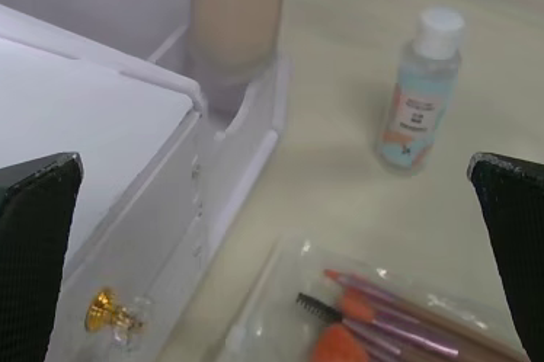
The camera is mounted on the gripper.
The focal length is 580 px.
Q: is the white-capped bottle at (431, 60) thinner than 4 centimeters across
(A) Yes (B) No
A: (A) Yes
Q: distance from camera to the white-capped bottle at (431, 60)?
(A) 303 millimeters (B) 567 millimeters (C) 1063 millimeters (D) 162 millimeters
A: (A) 303 millimeters
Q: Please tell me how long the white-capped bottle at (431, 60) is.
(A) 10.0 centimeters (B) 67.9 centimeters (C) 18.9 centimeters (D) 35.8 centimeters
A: (A) 10.0 centimeters
